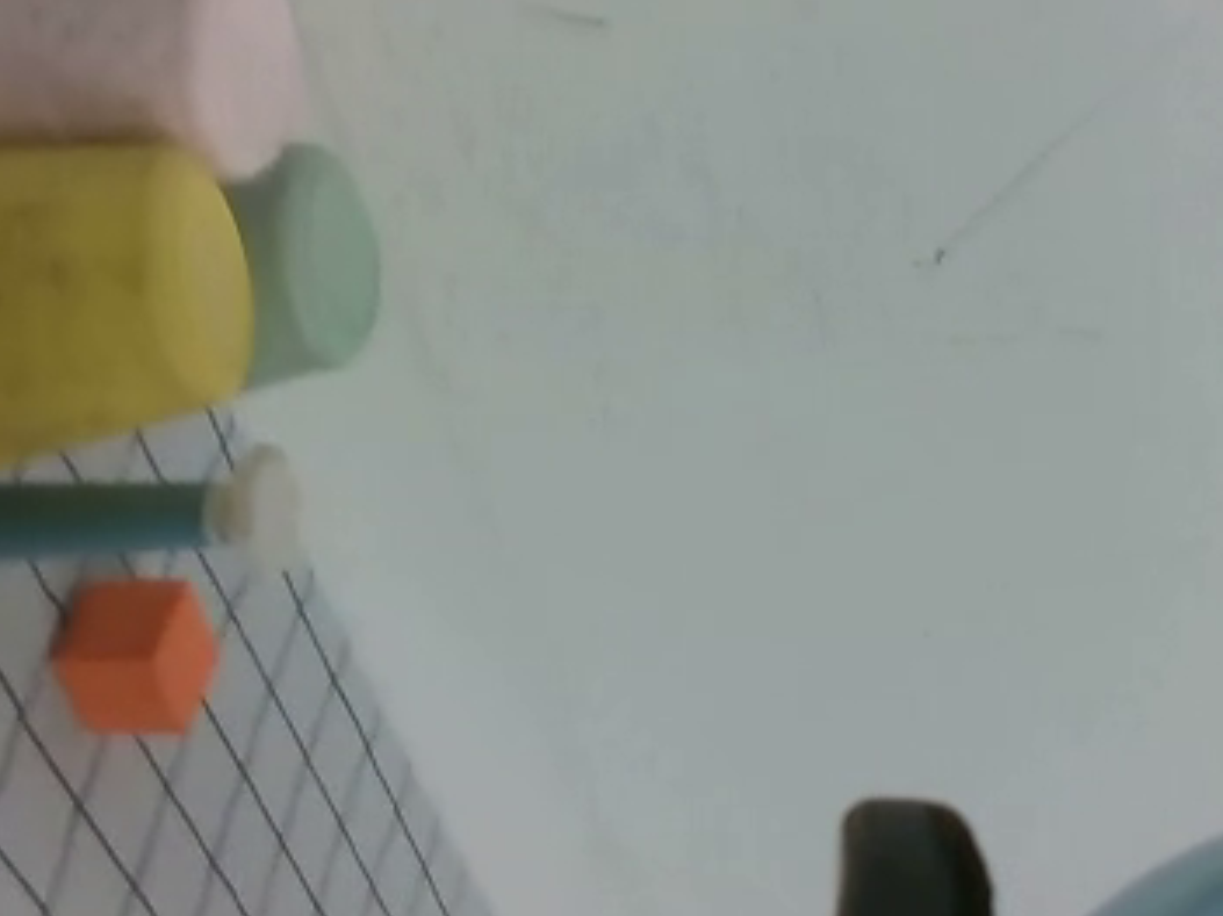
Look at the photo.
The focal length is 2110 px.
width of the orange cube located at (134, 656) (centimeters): 5.5
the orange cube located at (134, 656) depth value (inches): 28.3
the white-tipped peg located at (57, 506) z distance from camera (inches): 22.1
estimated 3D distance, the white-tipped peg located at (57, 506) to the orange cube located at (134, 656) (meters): 0.170
